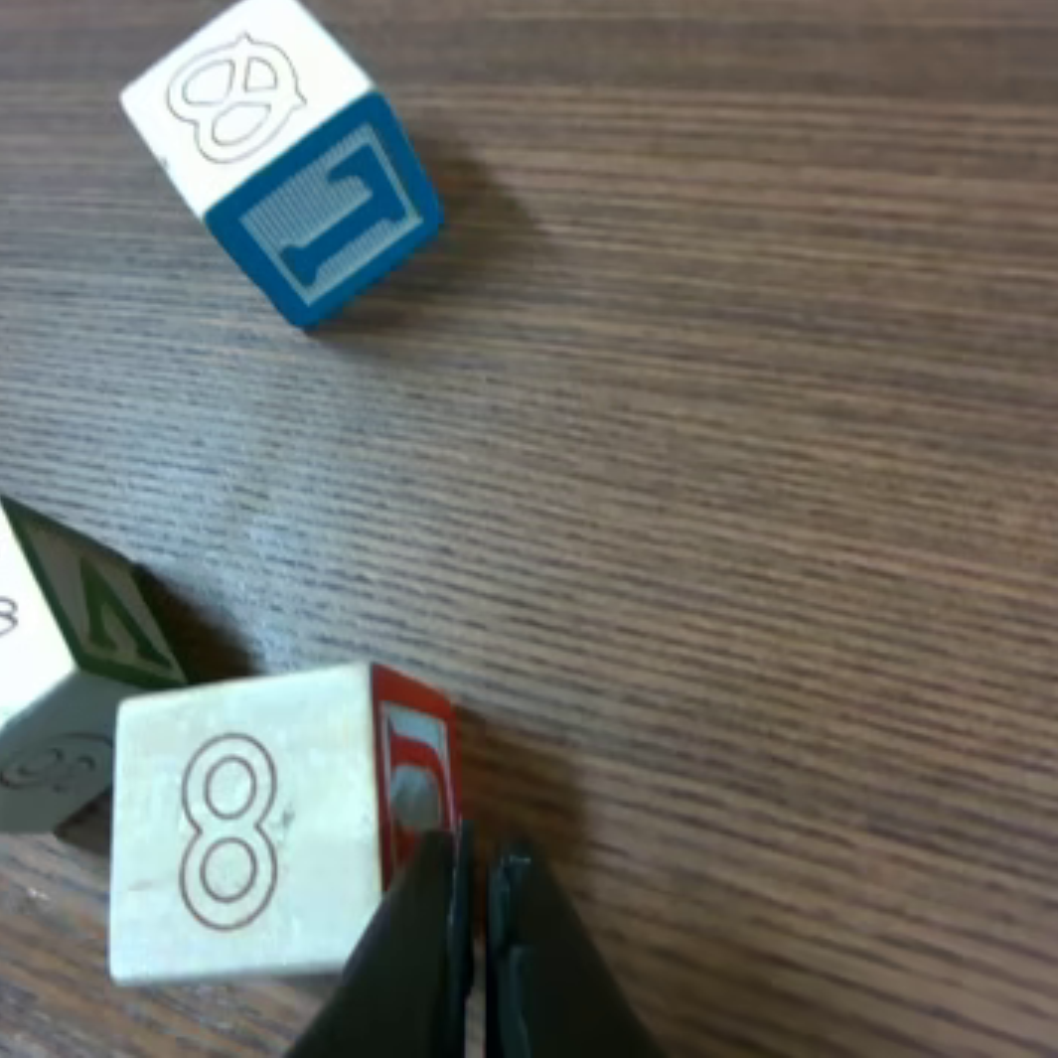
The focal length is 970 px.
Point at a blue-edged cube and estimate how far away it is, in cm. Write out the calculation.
Pixel: (257, 108)
Opposite edges: (204, 219), (374, 89)
Size in the image = sqrt((374 - 204)**2 + (219 - 89)**2) = 214 px
Physical size ~ 2.8 cm
Distance from the camera = focal length * physical size / size in the image = 970 * 2.8 / 214 = 12.7 cm
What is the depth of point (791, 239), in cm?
13.5
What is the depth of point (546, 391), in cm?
13.8
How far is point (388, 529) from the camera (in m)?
0.138
